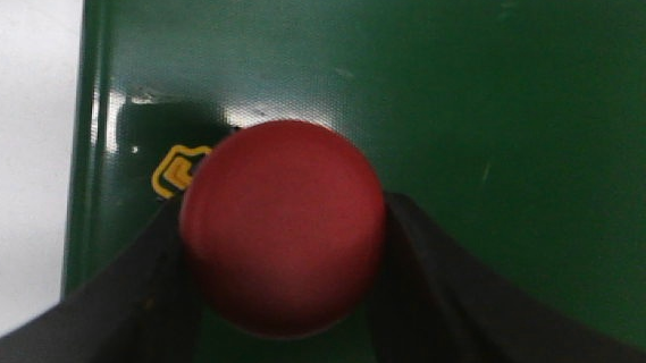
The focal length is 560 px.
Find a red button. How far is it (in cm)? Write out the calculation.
Pixel: (284, 213)
Opposite edges: (282, 120), (282, 337)
Size in pixels = 337 - 120 = 217 px
Physical size: about 4.1 cm
Distance = focal length * physical size / size in pixels = 560 * 4.1 / 217 = 10.6 cm
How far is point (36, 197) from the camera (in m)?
0.231
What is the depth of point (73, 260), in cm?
17.0
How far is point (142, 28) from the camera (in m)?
0.174
